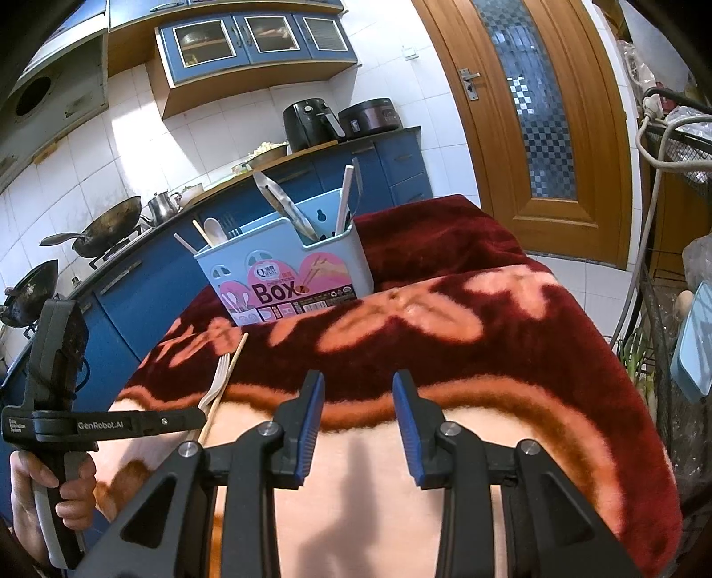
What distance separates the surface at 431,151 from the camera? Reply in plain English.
From the look of it, the surface at 431,151 is 1.310 m from the camera.

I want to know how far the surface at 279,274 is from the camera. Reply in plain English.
The distance from the camera to the surface at 279,274 is 0.276 m.

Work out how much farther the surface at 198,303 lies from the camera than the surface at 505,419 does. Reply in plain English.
Seen from the camera, the surface at 198,303 lies further off than the surface at 505,419 by about 0.346 m.

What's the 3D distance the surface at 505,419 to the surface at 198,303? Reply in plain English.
The segment joining the surface at 505,419 and the surface at 198,303 has a length of 0.526 m.

